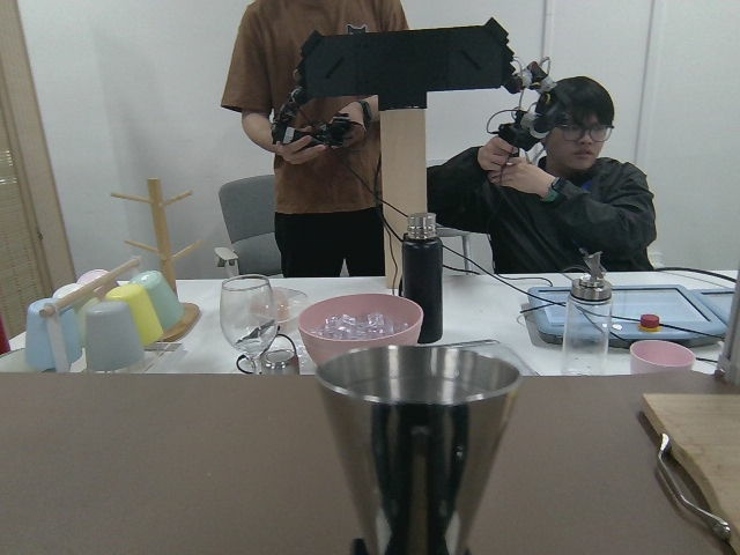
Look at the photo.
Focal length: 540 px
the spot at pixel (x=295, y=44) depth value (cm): 141
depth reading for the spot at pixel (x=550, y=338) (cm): 92
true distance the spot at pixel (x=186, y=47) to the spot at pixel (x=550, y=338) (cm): 215
